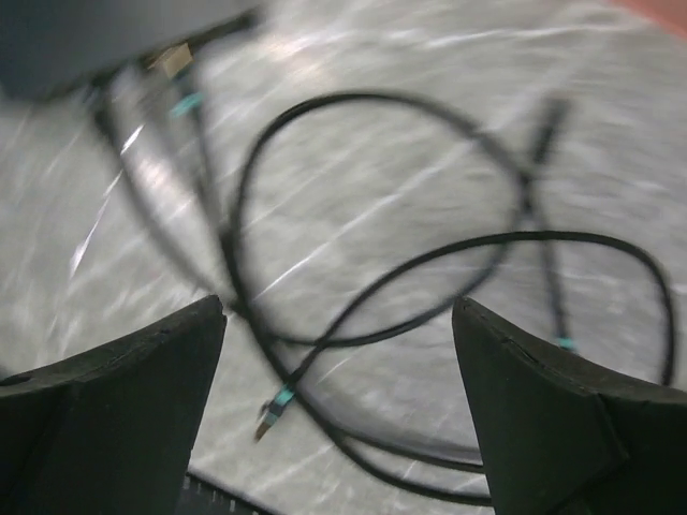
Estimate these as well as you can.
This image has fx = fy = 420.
Q1. If I drew a straight line from the spot at pixel (111, 339) to the spot at pixel (19, 450), how long would it be? Give it in inches. Tell me briefly.
A1. About 11.0 inches, straight-line.

Q2. From where this photo was taken, how far away is the spot at pixel (534, 241)? Give it in inches. Answer in a sentence.
A2. It's roughly 11.0 inches from the lens.

Q3. I need to know: is the spot at pixel (44, 127) nearer the camera than the spot at pixel (290, 484) is?
A3. yes

Q4. How long would a straight line from the spot at pixel (108, 253) to the spot at pixel (178, 379) be? Give it in inches. Tell me briefly.
A4. Roughly 8.6 inches in a straight line.

Q5. Tell me the distance between the camera and the spot at pixel (111, 339). Give it in inches. Answer in a sentence.
A5. That's 12.1 inches.

Q6. which one is more distant the spot at pixel (108, 253) or the spot at pixel (178, 379)
Answer in a sentence.
A6. The more distant is the spot at pixel (108, 253).

Q7. In this picture, how far from the camera is the spot at pixel (19, 450)? Give it in inches. Tell me briefly.
A7. 2.4 inches.

Q8. I need the actual distance from the spot at pixel (534, 241) to the spot at pixel (290, 484), not the on-screen one. Give it in inches. Answer in a sentence.
A8. It comes to 10.2 inches.

